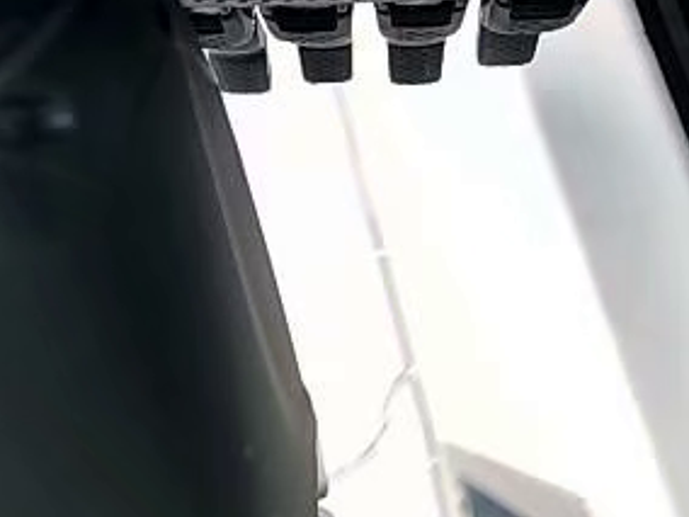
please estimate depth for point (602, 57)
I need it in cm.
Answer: 20.6cm
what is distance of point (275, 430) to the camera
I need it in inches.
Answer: 2.9in
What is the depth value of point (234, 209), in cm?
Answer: 6.7cm
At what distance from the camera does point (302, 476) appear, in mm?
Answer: 82mm
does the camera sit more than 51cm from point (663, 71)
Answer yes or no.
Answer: no
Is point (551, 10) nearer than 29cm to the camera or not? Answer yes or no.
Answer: yes
